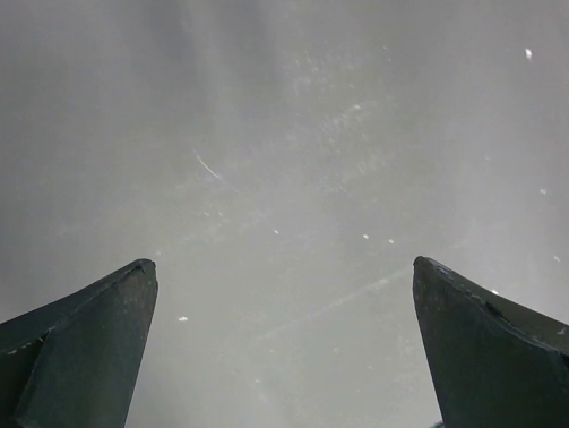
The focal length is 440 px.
Q: pixel x=195, y=78 further than 0.4m from cam
Yes or no?
A: no
Q: Estimate depth: pixel x=209, y=10.
A: 0.215m
Q: Depth to pixel x=145, y=385, please.
A: 0.289m
Q: What's farther from the viewpoint: pixel x=216, y=326 or pixel x=95, y=376?
A: pixel x=216, y=326
Q: From this vantage point, how far off is pixel x=100, y=14?
A: 0.201m
Q: Report the depth value at pixel x=72, y=361.
A: 0.093m
